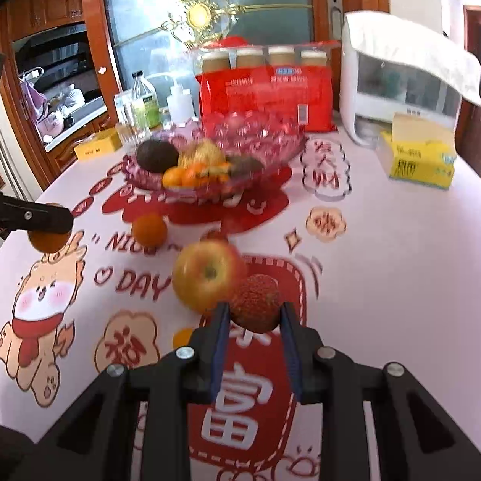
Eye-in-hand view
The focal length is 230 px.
How wide do my fingers need to spread to hold the red lychee at [255, 304]? Answer in inches. 1.0in
